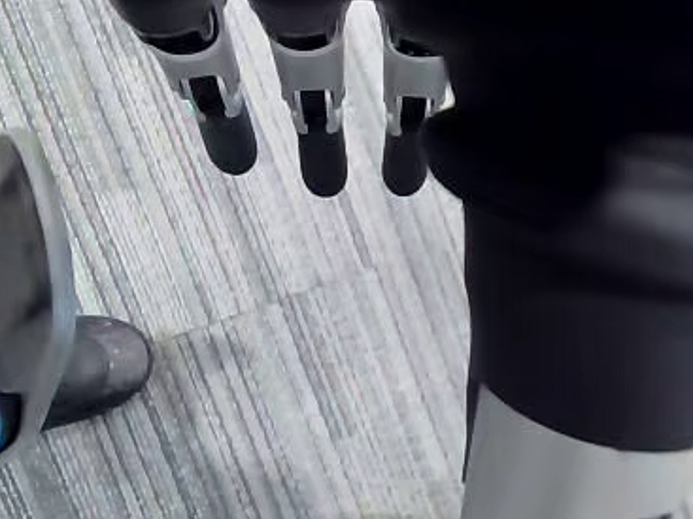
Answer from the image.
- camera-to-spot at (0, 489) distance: 36 cm.
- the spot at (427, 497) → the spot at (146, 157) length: 34 cm.
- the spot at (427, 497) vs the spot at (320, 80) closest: The spot at (320, 80).
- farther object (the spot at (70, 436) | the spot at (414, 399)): The spot at (414, 399).
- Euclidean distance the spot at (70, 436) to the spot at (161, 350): 7 cm.
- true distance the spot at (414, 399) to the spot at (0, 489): 28 cm.
